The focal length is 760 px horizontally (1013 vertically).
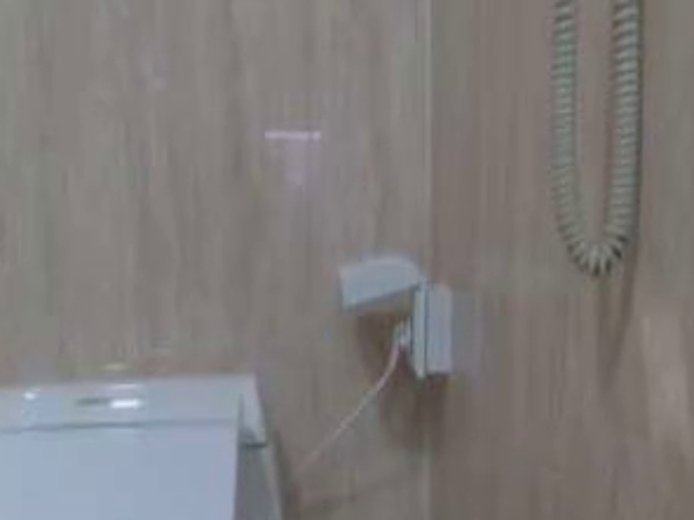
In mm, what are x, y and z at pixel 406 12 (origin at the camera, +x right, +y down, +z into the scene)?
(88, -281, 1220)

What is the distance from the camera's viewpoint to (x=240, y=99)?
1.18m

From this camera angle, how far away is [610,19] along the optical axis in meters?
0.58

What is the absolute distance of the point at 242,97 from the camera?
1.18m

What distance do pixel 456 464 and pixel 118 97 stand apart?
25.49 inches

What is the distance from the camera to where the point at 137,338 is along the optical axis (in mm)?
1162

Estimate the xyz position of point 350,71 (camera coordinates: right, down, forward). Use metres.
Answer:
(0.001, -0.213, 1.204)

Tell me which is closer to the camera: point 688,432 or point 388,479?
point 688,432

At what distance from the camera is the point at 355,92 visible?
1204mm

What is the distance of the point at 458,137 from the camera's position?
41.56 inches

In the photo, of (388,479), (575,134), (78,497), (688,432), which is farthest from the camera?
(388,479)

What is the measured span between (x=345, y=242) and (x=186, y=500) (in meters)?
0.50

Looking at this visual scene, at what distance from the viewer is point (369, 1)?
1.21 m

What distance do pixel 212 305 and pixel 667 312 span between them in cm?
77.5

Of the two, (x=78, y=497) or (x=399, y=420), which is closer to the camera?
(x=78, y=497)

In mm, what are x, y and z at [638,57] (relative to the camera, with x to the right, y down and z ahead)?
(205, -106, 572)

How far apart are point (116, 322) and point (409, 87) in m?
0.53

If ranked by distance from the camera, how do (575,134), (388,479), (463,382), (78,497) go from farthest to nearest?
(388,479), (463,382), (78,497), (575,134)

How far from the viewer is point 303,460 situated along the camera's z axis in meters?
1.19

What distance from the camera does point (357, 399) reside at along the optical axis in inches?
47.35

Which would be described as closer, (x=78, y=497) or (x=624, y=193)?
(x=624, y=193)

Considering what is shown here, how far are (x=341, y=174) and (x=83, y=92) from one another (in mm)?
404

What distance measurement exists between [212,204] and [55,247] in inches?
9.70
